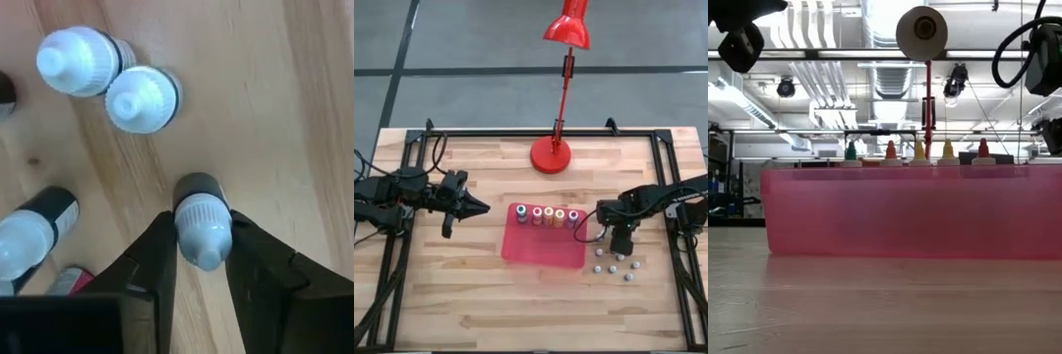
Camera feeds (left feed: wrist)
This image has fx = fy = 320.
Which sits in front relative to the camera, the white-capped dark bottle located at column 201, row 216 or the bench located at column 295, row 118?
I'd say the white-capped dark bottle.
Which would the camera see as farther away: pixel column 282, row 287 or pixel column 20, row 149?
Pixel column 20, row 149, by depth.
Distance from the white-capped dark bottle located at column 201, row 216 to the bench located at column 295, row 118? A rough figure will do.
Just about 5 centimeters.
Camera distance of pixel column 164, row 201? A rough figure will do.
I'd estimate 13 centimeters.
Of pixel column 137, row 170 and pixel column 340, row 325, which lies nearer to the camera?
Pixel column 340, row 325, by the look of it.
